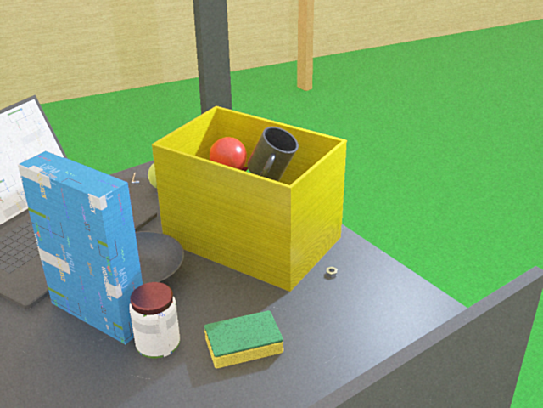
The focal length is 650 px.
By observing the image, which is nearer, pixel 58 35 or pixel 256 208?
pixel 256 208

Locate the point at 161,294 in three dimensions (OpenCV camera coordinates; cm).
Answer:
(-17.2, 14.1, 102.2)

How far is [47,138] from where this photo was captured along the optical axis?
57.13 inches

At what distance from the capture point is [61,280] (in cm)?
110.7

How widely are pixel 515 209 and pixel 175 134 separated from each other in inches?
67.47

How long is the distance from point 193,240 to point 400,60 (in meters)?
2.95

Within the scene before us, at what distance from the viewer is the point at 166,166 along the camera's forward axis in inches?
47.78

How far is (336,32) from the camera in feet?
12.99

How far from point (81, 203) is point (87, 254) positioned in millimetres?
98

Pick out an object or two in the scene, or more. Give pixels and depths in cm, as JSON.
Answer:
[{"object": "jar", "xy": [154, 320], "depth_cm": 100.4}, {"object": "box", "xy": [84, 240], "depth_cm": 100.4}]

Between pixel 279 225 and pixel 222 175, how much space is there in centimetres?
13.3

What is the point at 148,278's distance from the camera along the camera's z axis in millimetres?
1220

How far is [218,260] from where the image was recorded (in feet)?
4.13

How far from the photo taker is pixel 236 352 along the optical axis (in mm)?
1026

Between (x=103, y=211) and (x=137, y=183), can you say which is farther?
(x=137, y=183)

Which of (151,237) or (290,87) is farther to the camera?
(290,87)

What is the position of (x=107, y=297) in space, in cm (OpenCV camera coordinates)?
(-26.2, 14.8, 104.3)

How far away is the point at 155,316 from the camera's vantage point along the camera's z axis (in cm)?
100.5
